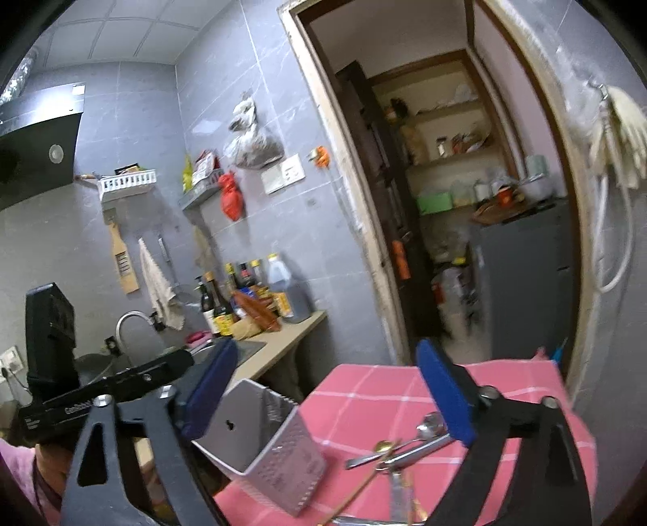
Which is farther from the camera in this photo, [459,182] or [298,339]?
[459,182]

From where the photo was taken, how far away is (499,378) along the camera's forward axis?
295 mm

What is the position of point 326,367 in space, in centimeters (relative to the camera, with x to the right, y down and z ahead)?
(0.6, 39.8, 99.3)

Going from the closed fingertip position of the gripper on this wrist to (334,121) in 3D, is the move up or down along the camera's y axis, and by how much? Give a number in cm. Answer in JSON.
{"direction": "up", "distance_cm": 49.6}

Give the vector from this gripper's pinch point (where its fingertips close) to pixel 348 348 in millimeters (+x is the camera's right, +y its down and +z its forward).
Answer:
(86, 247, 773)

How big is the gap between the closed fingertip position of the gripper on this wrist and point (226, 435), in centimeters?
22.8

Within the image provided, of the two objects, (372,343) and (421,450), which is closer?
(421,450)

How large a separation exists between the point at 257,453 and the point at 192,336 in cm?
82.8

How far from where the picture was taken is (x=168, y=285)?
32.17 inches

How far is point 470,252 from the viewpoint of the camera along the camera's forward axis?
1419 millimetres

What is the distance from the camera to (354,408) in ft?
1.237

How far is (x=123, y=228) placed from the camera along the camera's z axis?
0.741 metres

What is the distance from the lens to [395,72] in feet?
4.563

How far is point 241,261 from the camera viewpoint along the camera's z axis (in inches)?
40.88

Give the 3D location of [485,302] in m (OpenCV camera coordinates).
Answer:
(0.807, 0.151, 1.063)

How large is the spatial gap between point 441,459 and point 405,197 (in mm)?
1463

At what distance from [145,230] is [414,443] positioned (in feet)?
3.656

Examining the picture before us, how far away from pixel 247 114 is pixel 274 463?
2.988ft

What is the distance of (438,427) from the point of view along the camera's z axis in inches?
10.22

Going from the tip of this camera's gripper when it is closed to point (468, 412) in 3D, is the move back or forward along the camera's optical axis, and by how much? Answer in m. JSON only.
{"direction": "back", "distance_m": 0.066}

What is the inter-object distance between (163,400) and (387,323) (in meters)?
0.791

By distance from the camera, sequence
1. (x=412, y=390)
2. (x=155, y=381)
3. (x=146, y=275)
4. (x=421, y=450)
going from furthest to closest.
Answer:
1. (x=146, y=275)
2. (x=412, y=390)
3. (x=421, y=450)
4. (x=155, y=381)

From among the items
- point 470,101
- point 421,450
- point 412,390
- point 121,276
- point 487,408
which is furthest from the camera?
point 470,101

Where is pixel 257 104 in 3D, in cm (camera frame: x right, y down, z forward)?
(-24.9, -61.9, 74.3)

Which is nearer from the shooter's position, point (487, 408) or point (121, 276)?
point (487, 408)

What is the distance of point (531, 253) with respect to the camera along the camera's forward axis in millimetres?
764

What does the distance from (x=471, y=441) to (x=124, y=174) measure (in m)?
1.090
